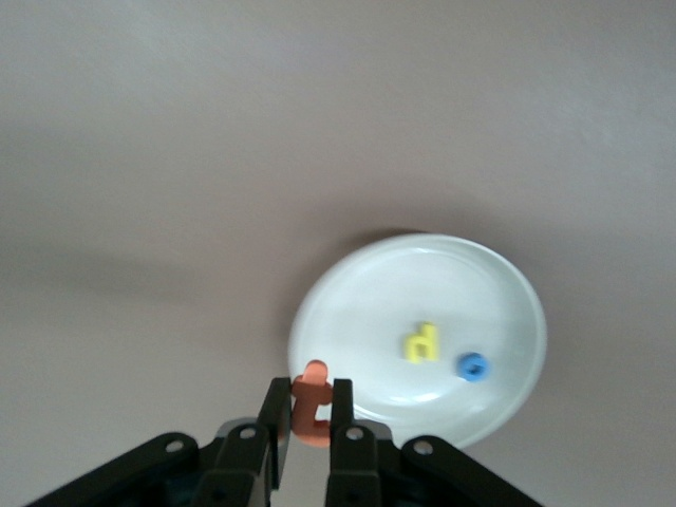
Could you tell me how far apart the point at 287,487 and the point at 634,165 really are? 403 mm
Work out how much farther the point at 287,487 lies from the camera than the point at 205,245 does. 74 mm
is the camera less than 700 mm away from the point at 634,165
Reply YES or NO. YES
The point at 297,285 is how far from the camera? 323 mm
How far is the point at 598,32 from me, looking through this camera? 274 mm
Work out how far the point at 619,349 is from the camera's viewpoint. 351 mm
What is the depth value of the point at 189,286? 321 mm
